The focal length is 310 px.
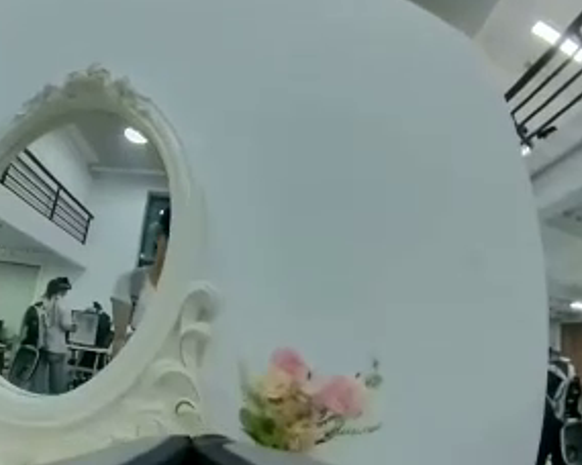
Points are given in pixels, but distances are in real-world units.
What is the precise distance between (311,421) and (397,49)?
0.89 metres

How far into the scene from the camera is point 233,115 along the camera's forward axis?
60.0 cm

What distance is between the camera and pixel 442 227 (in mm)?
630

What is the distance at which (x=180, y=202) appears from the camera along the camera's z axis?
19.29 inches

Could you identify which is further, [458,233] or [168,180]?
[458,233]

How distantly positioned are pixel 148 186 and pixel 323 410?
1.536ft

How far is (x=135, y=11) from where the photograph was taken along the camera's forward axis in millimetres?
671

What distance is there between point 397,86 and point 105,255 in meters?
0.75

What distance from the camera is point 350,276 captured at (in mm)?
541

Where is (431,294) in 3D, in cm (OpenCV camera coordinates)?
(26.3, 10.7, 57.2)

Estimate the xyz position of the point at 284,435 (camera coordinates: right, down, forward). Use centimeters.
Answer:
(0.5, 22.7, 30.8)

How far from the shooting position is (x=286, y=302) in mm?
498

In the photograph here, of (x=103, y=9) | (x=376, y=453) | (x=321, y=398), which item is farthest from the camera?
(x=103, y=9)

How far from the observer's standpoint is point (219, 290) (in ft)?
1.56

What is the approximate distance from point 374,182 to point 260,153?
8.87 inches

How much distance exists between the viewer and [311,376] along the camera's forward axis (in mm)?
343

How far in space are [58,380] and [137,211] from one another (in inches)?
13.13

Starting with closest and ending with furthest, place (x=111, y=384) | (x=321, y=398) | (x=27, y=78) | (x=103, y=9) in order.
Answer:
(x=321, y=398) → (x=111, y=384) → (x=27, y=78) → (x=103, y=9)

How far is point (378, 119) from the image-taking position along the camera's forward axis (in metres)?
0.69

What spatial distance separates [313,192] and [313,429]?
39.5 cm

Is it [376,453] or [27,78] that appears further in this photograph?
[27,78]

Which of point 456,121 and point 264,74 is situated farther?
point 456,121

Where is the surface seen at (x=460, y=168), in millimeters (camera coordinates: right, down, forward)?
(383, -148, 703)
